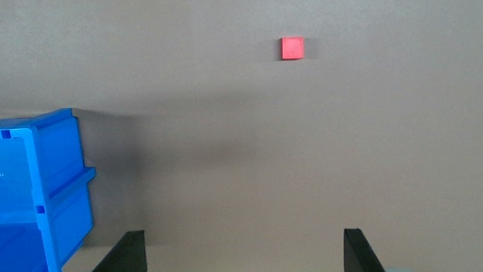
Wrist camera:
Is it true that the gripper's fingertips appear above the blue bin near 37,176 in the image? no
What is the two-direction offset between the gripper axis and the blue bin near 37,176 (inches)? left 12.4, down 2.7
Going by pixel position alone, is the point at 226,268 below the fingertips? yes
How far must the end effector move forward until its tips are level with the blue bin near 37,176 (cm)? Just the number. 31.2
